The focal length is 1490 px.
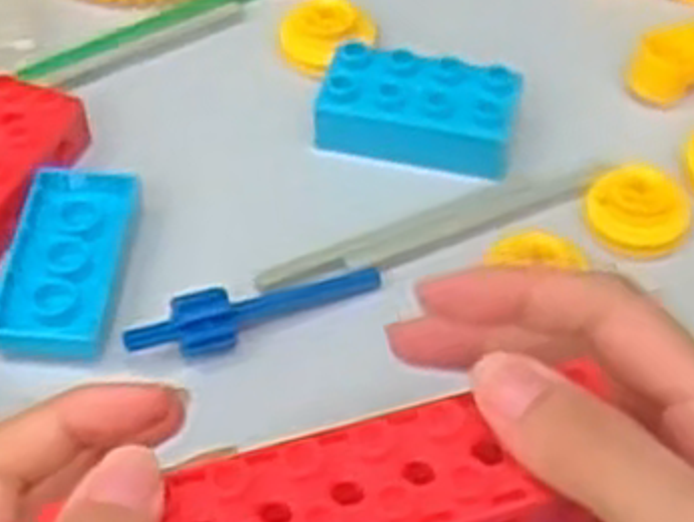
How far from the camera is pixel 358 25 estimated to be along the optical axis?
50.4 centimetres

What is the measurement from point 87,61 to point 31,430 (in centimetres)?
20.8

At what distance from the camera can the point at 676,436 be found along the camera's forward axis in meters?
0.326

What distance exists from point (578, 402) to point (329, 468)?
5.5cm

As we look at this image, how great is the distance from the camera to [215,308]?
426mm

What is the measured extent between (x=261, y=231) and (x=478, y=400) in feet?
0.510

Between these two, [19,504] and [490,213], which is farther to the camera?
[490,213]

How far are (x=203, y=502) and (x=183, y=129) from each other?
0.657 feet

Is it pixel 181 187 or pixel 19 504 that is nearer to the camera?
pixel 19 504

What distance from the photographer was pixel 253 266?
1.487 feet

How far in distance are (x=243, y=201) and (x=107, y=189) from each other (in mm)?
42

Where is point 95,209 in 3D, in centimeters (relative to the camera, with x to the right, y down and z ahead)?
(-7.6, -1.5, 45.7)

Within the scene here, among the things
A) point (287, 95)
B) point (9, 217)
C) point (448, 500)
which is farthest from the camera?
point (287, 95)

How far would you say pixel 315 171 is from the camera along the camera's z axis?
47.8 centimetres

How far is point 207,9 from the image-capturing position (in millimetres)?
529

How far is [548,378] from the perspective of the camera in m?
0.319

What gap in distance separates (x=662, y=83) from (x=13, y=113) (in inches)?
8.27

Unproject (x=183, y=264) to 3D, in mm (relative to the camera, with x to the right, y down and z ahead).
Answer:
(-49, 1, 454)

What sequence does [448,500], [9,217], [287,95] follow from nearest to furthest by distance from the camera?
[448,500] < [9,217] < [287,95]

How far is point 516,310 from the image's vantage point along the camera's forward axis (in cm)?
33.6

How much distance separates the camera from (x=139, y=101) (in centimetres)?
49.7

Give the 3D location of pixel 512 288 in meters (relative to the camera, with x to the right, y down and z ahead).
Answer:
(0.038, 0.006, 0.336)

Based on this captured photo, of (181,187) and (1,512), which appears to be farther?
(181,187)
